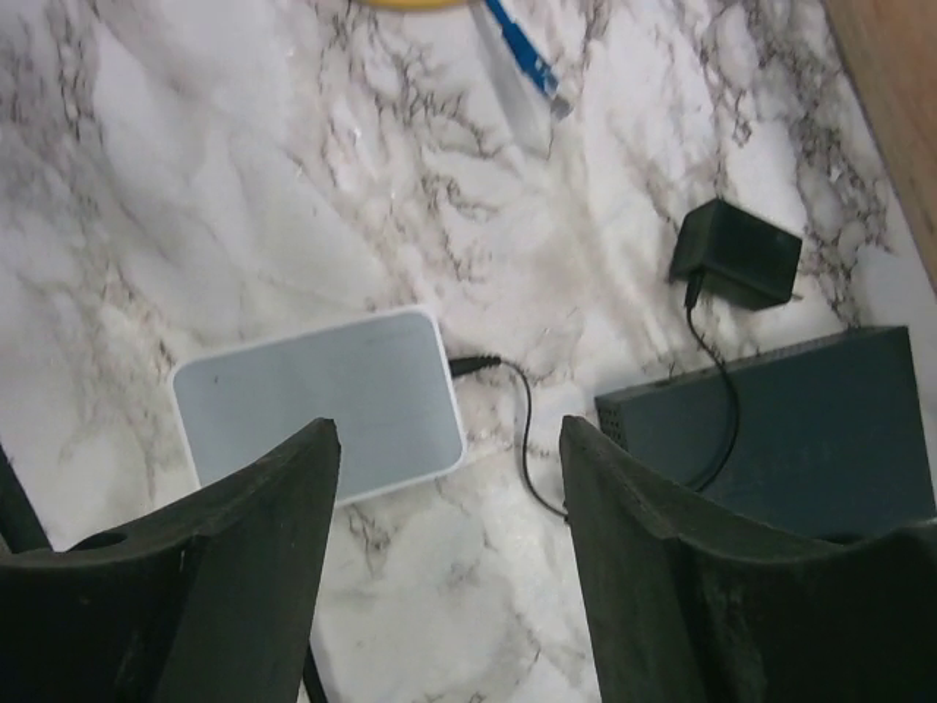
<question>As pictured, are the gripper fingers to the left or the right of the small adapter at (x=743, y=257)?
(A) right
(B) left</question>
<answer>B</answer>
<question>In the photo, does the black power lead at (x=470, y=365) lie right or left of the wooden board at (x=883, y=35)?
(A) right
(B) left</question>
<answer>B</answer>
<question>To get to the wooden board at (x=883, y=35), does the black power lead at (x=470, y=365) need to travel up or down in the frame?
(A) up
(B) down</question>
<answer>A</answer>
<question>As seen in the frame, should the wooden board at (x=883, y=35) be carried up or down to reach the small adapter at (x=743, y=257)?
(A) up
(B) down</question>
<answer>B</answer>
